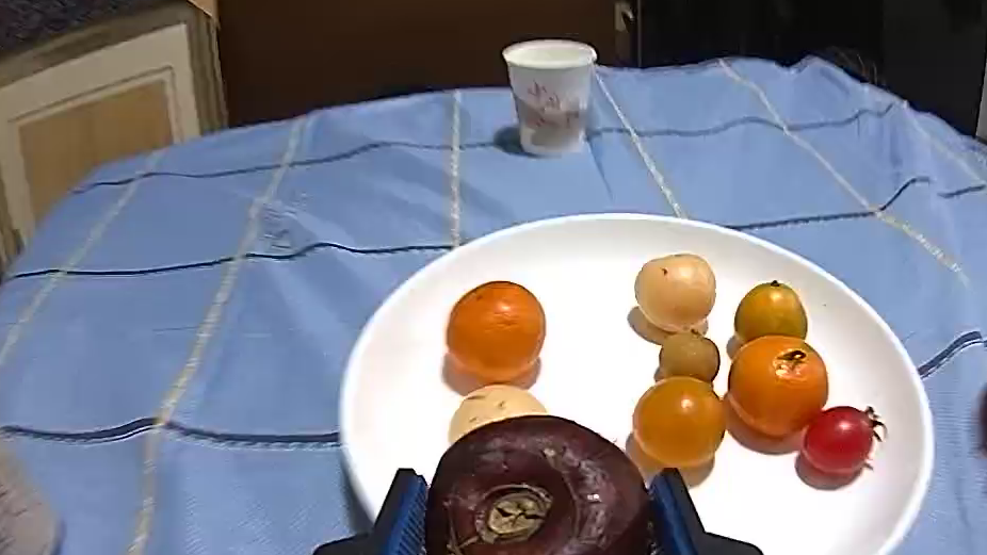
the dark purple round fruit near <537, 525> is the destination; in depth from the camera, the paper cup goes closer
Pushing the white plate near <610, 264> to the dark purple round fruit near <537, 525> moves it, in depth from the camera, closer
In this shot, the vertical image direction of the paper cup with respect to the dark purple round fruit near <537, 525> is up.
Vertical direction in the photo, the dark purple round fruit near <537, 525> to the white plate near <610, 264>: up.
